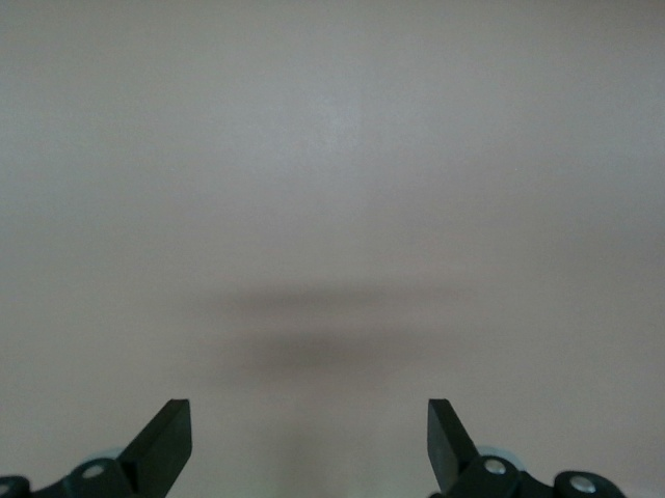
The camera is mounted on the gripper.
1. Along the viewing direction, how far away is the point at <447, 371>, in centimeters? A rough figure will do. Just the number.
62
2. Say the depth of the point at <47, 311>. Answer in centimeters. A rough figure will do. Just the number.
60
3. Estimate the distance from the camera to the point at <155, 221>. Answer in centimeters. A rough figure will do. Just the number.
59
